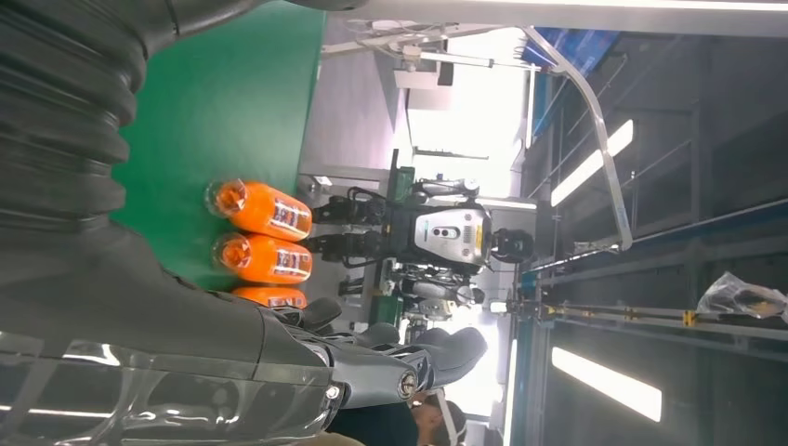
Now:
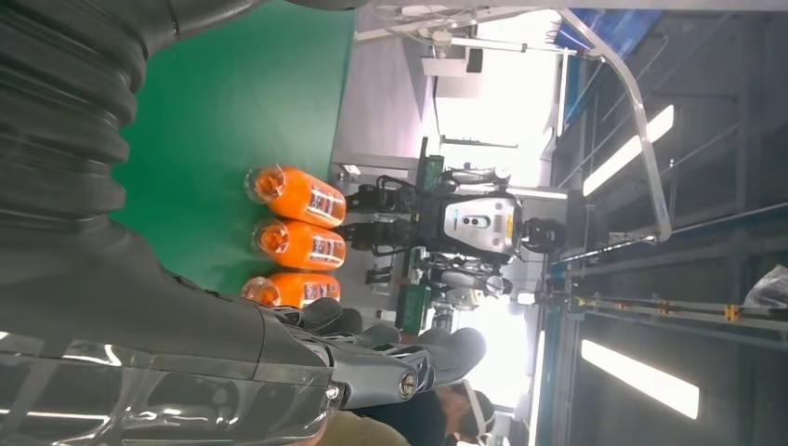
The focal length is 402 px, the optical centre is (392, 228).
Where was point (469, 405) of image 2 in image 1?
[441, 416]
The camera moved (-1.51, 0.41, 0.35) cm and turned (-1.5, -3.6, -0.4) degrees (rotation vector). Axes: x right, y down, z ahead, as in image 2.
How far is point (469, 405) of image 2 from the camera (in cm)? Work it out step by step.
In image 1: (441, 416)
Lens distortion: small
With the camera's turn undone = (441, 416) rotated by (1.5, 3.6, 0.4) degrees = (465, 405)
Disparity in x = 465 - 469 = -4 px, too small to triangulate
Estimated depth: about 134.4 cm
